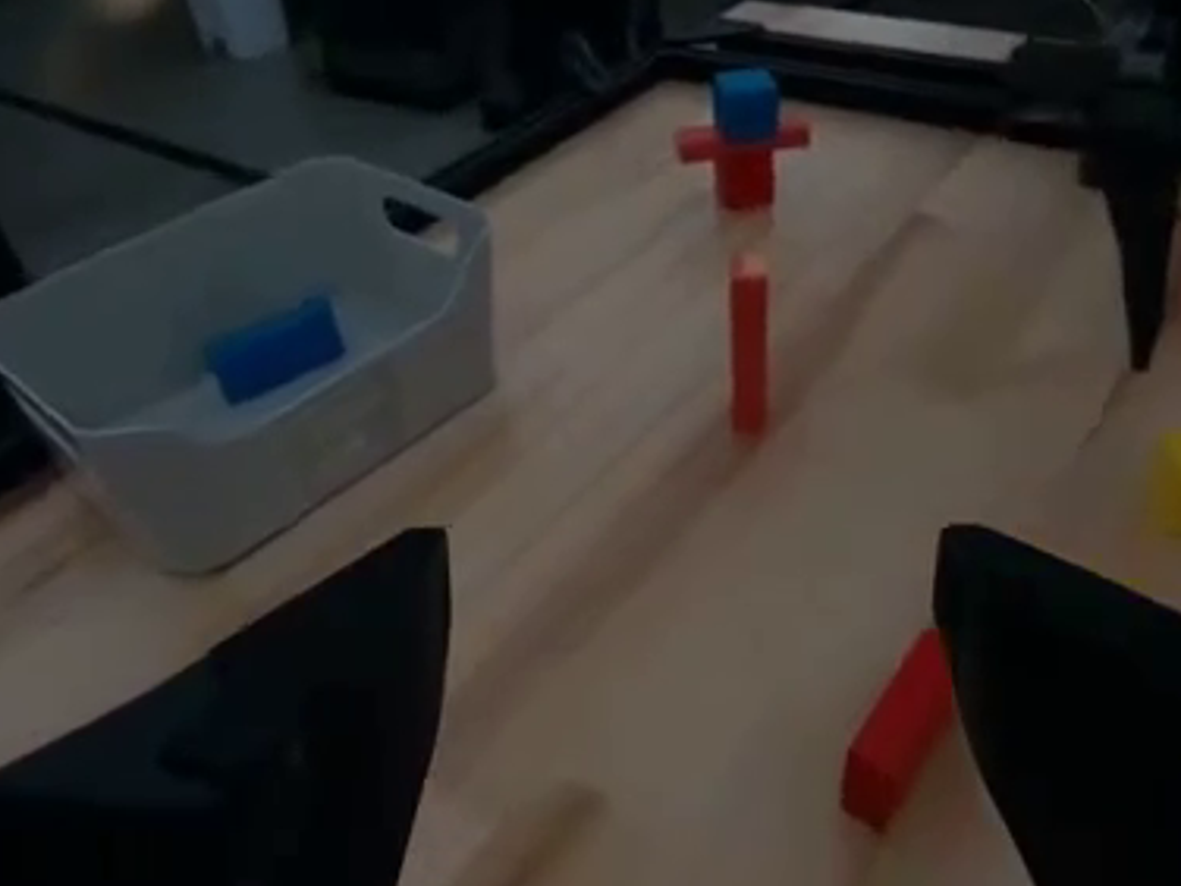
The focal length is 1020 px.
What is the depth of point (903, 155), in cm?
64.8
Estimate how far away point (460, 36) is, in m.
2.91
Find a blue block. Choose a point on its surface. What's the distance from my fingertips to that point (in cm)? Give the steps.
Where the fingertips would meet: pixel (701, 577), depth: about 11.0 cm
Blue block: pixel (281, 347), depth: about 49.3 cm
Forward = object depth - fingertip depth = 49.3 - 11.0 = 38.3 cm
Right of the fingertips: about -16.8 cm
Down from the fingertips: about -4.5 cm
Straight-line distance = sqrt(forward^2 + right^2 + down^2) = sqrt(38.3^2 + (-16.8)^2 + (-4.5)^2) = 42.1 cm
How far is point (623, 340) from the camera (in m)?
0.51
